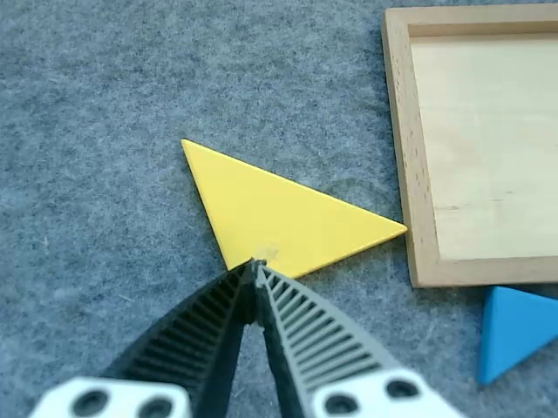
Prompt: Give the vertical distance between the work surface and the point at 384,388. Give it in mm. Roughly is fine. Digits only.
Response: 71

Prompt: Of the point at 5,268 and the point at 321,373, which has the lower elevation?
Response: point at 5,268

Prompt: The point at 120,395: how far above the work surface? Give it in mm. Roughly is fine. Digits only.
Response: 74

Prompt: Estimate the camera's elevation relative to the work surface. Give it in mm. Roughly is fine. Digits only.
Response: 150

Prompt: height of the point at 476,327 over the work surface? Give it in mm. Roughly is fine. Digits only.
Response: 0

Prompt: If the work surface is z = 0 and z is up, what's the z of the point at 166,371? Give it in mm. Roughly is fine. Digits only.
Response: 64

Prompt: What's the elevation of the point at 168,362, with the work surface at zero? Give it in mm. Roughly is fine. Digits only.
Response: 62

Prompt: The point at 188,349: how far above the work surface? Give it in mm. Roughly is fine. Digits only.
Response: 58

